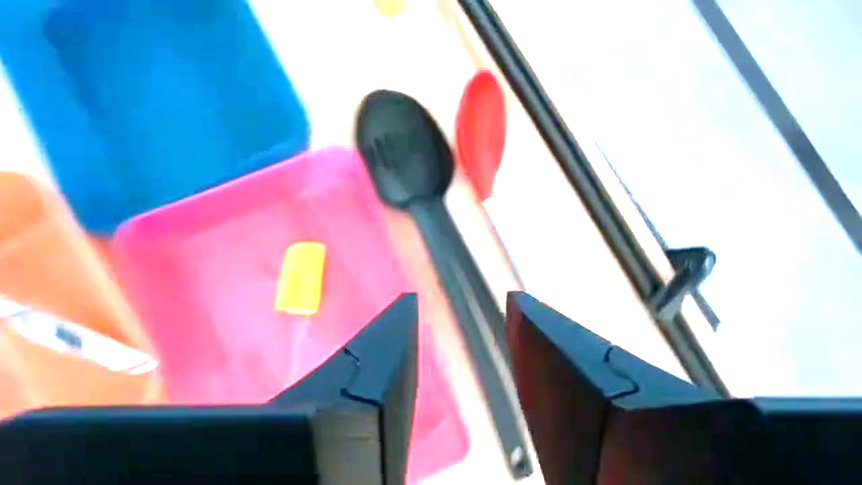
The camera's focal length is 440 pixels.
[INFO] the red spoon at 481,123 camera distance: 38.3 cm
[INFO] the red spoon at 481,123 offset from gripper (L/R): Right: 3.5 cm
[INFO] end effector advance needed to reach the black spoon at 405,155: 29.4 cm
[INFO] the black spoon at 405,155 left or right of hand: Left
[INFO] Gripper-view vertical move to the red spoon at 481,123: Up
